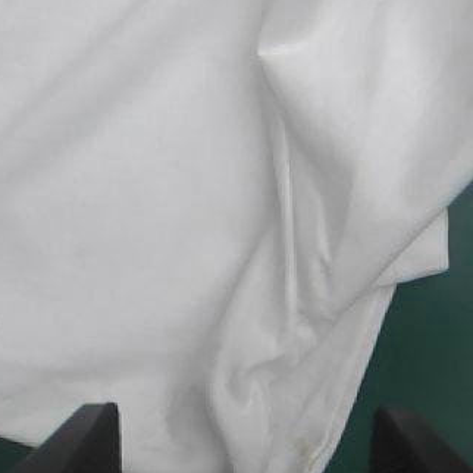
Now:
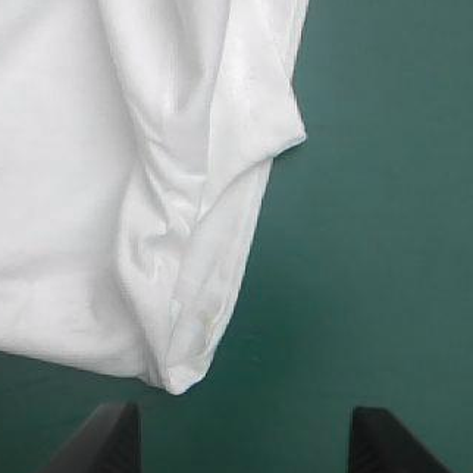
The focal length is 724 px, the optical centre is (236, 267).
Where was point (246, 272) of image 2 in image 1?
[358, 400]
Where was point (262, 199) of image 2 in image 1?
[387, 313]
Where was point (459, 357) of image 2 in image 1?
out of view
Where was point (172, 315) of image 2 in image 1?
[266, 449]
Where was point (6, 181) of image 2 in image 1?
[88, 267]
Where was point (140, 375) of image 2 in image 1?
out of view
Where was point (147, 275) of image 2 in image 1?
[238, 402]
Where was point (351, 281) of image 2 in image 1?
out of view
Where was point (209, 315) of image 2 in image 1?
[308, 444]
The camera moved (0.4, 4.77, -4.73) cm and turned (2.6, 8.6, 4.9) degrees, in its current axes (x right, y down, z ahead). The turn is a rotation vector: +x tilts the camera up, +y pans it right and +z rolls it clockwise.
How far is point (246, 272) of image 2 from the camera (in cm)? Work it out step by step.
In image 1: (358, 400)
Lens distortion: small
With the camera's turn undone = (358, 400) rotated by (-2.6, -8.6, -4.9) degrees = (261, 426)
Parallax in y = 426 - 272 = 154 px
Pixels from centre = 426 - 267 = 159 px
Depth = (focal length * move down - pixels from centre * move ahead) / parallax = (724 * 4.77 - 159 * (-4.73)) / 154 = (3453.48 - (-752.07)) / 154 = 4205.55 / 154 = 27.3 cm
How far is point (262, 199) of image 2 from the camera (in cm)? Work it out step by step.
In image 1: (387, 313)
Lens distortion: small
With the camera's turn undone = (387, 313) rotated by (-2.6, -8.6, -4.9) degrees = (281, 337)
Parallax in y = 337 - 199 = 138 px
Pixels from centre = 337 - 267 = 70 px
Depth = (focal length * move down - pixels from centre * move ahead) / parallax = (724 * 4.77 - 70 * (-4.73)) / 138 = (3453.48 - (-331.1)) / 138 = 3784.58 / 138 = 27.4 cm
